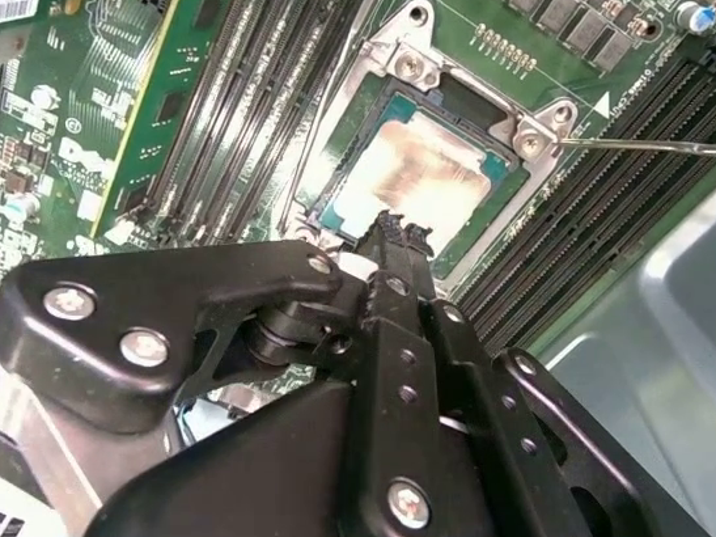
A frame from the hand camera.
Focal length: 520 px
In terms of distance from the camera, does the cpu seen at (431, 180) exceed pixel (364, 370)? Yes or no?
yes
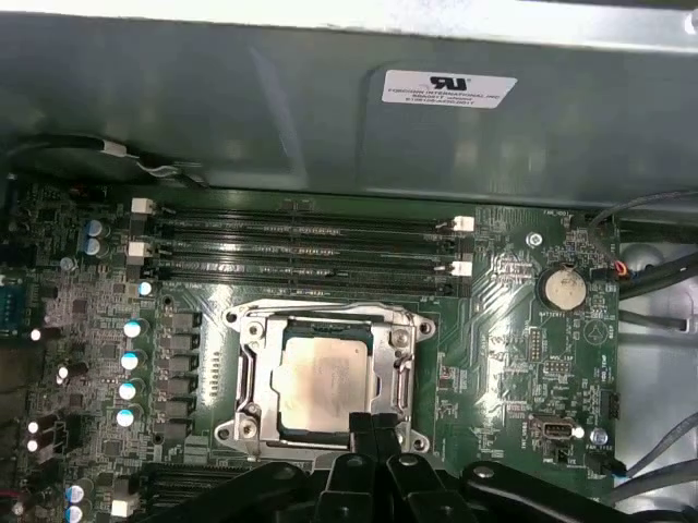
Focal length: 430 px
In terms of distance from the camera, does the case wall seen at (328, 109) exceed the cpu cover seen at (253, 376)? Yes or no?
no
